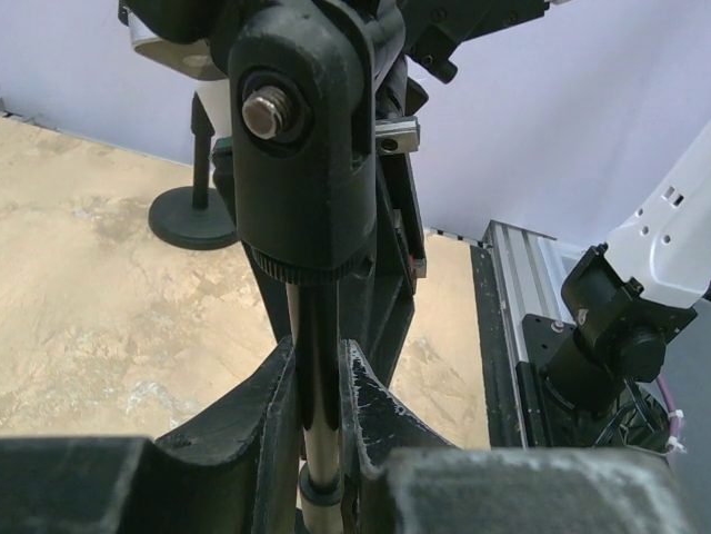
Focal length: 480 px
Q: how far away is the spot at <12, 128> from the camera in this shot
(Unit: m) No need to be exact. Use a full sentence.
A: The camera sees the spot at <12, 128> at a depth of 0.61 meters.
Q: Find the depth of the spot at <678, 384>. (Unit: m) No need to be exact. Use a full sentence.
A: From the lens, the spot at <678, 384> is about 0.51 meters away.
Q: The spot at <154, 261> and the spot at <456, 189>: which is further from the camera? Use a full sentence.
A: Comparing the spot at <154, 261> with the spot at <456, 189>, the object at greater depth is the spot at <456, 189>.
Q: From this vantage point, how far off is the spot at <694, 167>? (Unit: m) No need to be exact. Use a full sentence.
A: In camera coordinates, the spot at <694, 167> has a depth of 0.33 meters.
Q: Which one is more distant from the lens: the spot at <112, 248> or the spot at <321, 201>? Use a full sentence.
A: From the camera's viewpoint, the farther of the spot at <112, 248> and the spot at <321, 201> is the spot at <112, 248>.
